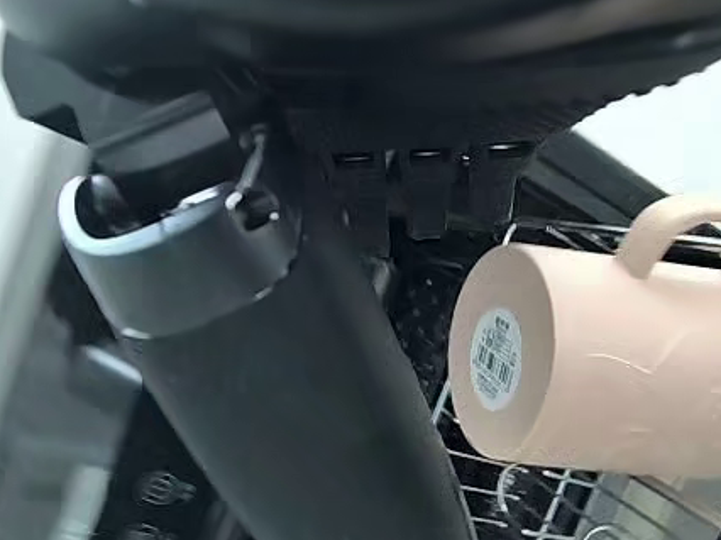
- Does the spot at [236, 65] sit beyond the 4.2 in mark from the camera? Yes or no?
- no
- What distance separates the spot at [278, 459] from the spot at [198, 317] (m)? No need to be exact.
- Close to 0.02 m.
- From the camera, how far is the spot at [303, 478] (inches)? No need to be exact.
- Roughly 3 in.
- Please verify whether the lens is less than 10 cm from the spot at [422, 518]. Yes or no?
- yes
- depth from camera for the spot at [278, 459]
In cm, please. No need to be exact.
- Approximately 7 cm.
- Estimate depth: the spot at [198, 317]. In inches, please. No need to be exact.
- The spot at [198, 317] sits about 2 in away.
